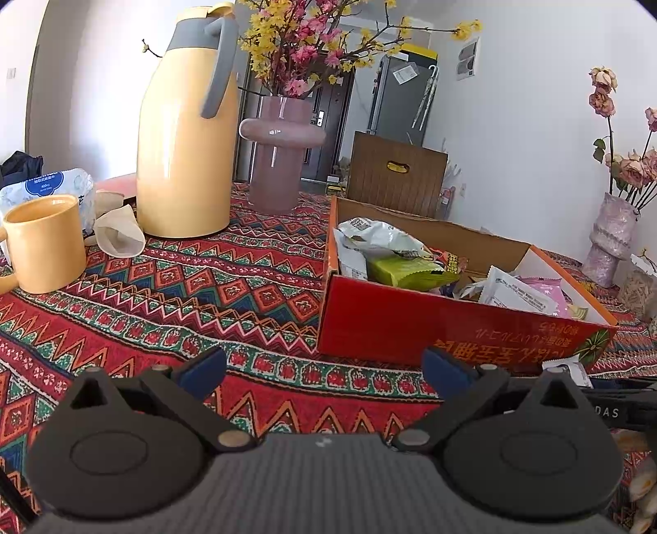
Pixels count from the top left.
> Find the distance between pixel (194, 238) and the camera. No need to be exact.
369 millimetres
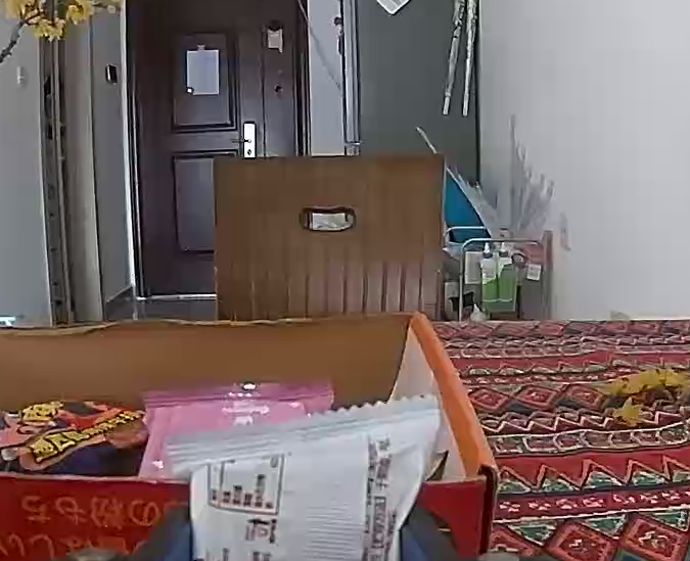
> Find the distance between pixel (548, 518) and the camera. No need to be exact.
329 millimetres
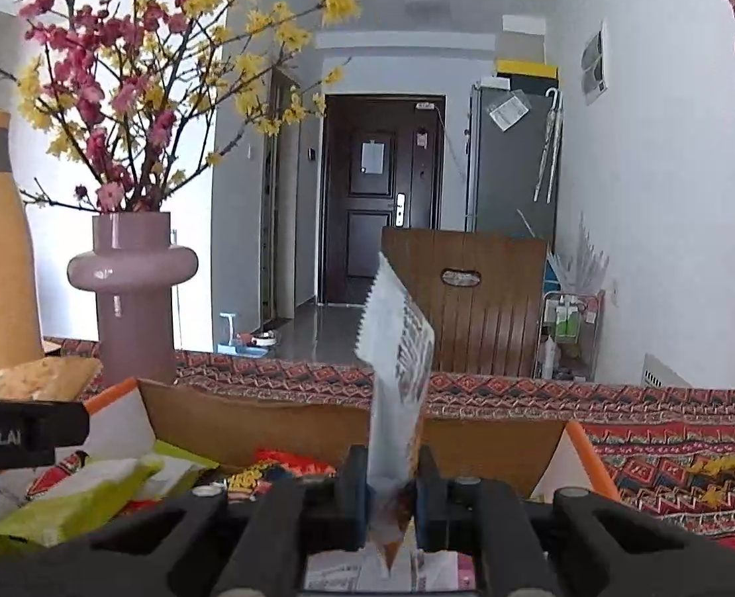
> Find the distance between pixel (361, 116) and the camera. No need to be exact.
4585 millimetres
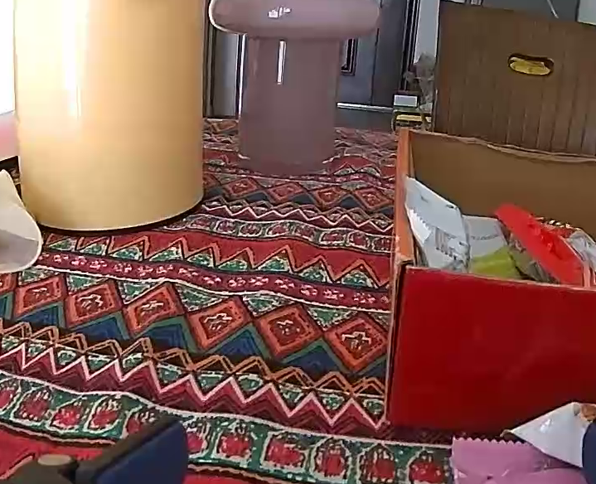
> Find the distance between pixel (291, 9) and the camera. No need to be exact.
476 millimetres
